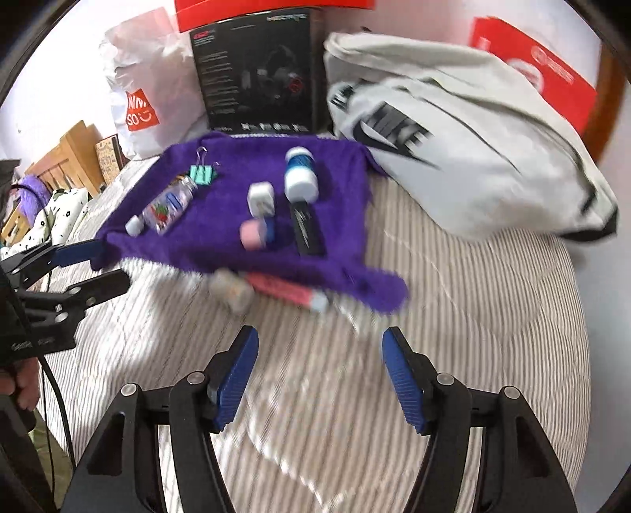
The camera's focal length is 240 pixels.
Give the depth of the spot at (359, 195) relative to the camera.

Somewhere near 24.0 centimeters.

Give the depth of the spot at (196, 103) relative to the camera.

Somewhere near 33.4 centimeters.

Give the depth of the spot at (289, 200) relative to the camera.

Somewhere near 26.7 centimeters.

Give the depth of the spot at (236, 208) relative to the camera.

Somewhere near 27.7 centimeters.

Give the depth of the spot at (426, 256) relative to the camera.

Somewhere near 24.3 centimeters.

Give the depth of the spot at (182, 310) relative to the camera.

Somewhere near 21.2 centimeters.

